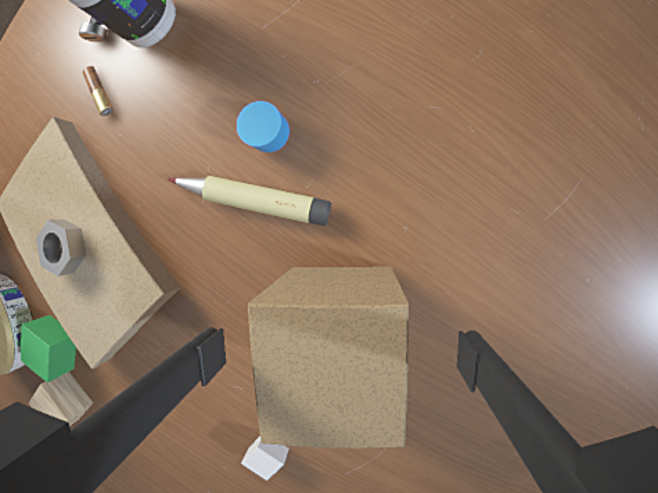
Query: Estimate the true distance between the marker at [258, 198] and the nut at [53, 247]. (Unit: cm) Digits only.
Result: 15.3
Query: Give me the depth of the nut at [53, 247]. (Unit: cm) Digits only.
Result: 21.4
Query: Can you tell how far the cylinder at [262, 126] is from the camera (cm)? Digits only.
Result: 20.0
Query: Is the battery at [97, 90] in excess of 11 centimeters from the lens? Reply YES or NO.
Result: YES
Query: At what distance from the camera does the surface at [448, 25] appear (cm)? Digits only.
Result: 20.6
Query: Give the depth of the surface at [504, 285] relative to the camera. (Unit: cm) Digits only.
Result: 21.9
